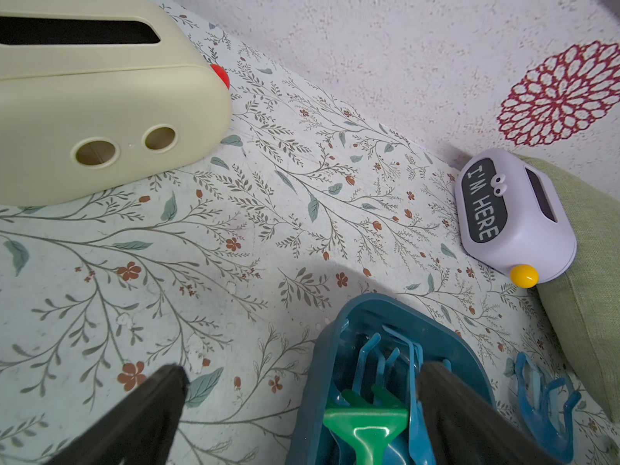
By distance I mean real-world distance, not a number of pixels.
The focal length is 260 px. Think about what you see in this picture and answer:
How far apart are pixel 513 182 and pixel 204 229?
419 millimetres

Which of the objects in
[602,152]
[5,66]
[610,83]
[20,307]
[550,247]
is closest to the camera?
[5,66]

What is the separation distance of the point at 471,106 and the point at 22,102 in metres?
0.576

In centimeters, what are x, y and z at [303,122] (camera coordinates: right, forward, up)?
(-1.1, 39.0, 15.5)

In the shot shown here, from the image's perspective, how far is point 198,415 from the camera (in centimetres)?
18.9

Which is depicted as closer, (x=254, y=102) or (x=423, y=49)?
(x=254, y=102)

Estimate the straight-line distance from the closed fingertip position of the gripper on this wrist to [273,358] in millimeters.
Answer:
145

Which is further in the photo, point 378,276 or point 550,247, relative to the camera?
point 550,247

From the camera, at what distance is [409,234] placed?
37.4 centimetres

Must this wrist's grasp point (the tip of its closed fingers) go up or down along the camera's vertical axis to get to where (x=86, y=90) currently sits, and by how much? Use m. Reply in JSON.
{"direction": "up", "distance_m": 0.133}

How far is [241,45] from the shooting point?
41.5cm

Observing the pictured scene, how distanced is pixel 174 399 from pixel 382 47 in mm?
500

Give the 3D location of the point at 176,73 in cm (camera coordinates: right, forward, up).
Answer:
(-10.1, 19.6, 11.3)

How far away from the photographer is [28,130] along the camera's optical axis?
15.1 centimetres

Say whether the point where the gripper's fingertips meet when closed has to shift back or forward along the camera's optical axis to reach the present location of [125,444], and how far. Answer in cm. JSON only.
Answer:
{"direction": "back", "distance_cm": 3.1}

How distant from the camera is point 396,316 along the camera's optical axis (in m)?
0.234

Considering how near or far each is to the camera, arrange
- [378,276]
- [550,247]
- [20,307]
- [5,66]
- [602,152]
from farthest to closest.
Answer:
[602,152] → [550,247] → [378,276] → [20,307] → [5,66]

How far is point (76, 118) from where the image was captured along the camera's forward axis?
0.538 ft

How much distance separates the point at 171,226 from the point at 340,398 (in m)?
0.202

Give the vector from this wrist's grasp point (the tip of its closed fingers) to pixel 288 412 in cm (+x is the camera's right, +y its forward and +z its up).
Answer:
(-1.8, 11.8, -8.8)

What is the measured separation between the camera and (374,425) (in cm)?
17.7

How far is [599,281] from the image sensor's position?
1.162 ft

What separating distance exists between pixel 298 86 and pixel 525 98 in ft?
1.278

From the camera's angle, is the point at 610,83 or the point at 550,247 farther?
the point at 610,83

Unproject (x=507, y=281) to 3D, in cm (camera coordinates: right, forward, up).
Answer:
(32.1, 42.3, -7.4)

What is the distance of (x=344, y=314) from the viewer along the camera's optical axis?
7.90 inches

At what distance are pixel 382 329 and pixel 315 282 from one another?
79 mm
